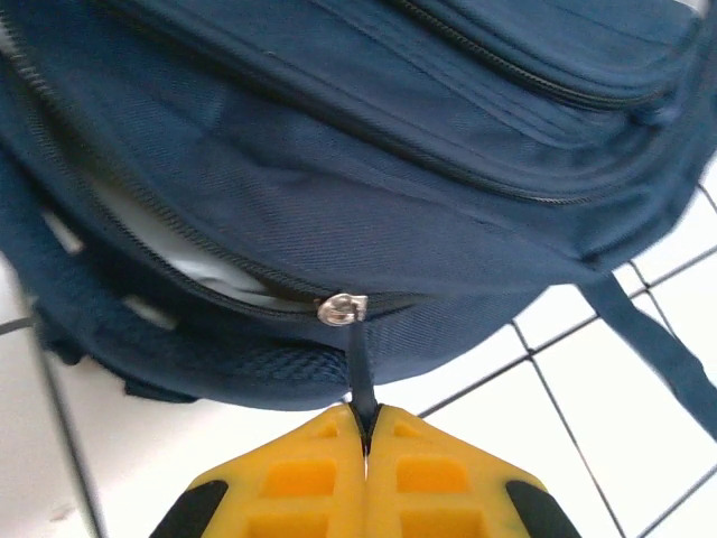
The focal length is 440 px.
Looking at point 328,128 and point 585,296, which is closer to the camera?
point 328,128

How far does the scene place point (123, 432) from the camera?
6.49 inches

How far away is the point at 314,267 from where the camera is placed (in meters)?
0.104

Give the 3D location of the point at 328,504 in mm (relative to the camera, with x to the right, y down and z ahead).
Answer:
(-4, 31, 59)

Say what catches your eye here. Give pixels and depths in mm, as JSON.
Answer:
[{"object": "silver slider", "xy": [342, 309], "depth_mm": 112}, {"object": "backpack", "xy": [337, 168], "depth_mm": 108}]

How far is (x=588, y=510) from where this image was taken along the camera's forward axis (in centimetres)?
21.0

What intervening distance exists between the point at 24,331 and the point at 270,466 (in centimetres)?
14.8

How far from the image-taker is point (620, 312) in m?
0.251

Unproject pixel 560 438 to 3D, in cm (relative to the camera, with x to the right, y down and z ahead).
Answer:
(10.1, 8.2, 21.7)

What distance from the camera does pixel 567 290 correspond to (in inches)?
9.74

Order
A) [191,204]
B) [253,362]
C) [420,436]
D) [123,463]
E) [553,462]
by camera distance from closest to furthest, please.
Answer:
[420,436], [191,204], [253,362], [123,463], [553,462]

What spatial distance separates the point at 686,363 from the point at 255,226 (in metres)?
0.268

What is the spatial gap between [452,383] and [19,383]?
0.175 metres

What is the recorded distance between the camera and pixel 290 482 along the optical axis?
0.073m

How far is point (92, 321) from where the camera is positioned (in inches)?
5.12

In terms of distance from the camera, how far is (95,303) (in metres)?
0.131

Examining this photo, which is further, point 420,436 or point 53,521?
point 53,521

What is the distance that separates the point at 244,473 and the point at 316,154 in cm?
7.1
